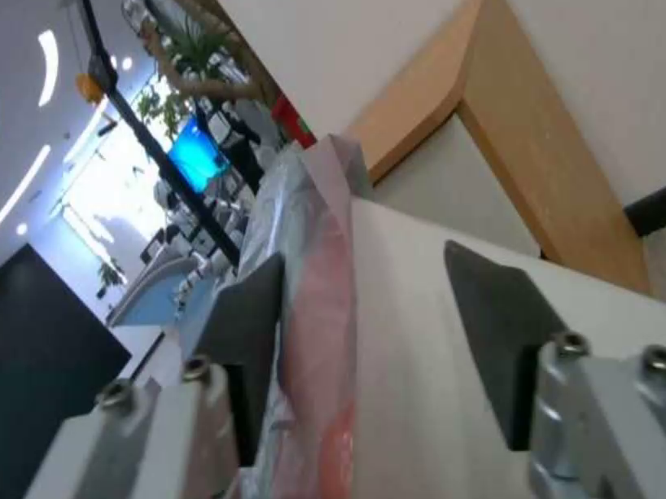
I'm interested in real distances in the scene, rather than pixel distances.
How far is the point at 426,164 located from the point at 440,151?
0.02 metres

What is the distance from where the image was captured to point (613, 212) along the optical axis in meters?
0.64

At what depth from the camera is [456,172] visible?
0.42 metres

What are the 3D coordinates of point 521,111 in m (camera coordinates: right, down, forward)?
(0.233, -0.127, 0.487)

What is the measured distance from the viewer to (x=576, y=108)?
25.99 inches

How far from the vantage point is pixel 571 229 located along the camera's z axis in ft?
1.55

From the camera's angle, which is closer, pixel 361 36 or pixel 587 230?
pixel 587 230

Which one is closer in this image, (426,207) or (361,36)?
(426,207)

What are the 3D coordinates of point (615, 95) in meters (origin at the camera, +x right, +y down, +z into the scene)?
(0.455, -0.186, 0.632)

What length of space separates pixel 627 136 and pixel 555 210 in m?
0.32

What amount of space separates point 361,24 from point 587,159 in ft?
1.39

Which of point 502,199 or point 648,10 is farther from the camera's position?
point 648,10

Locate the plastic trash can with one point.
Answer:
(317, 334)

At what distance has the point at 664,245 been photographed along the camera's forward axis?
2.152ft

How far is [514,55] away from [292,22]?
1.422 ft

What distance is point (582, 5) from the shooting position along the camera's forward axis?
59.1 cm

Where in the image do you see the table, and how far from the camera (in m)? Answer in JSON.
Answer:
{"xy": [514, 122], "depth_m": 0.460}

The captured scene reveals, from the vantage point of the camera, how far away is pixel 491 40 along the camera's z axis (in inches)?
19.53

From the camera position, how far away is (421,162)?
42.4cm
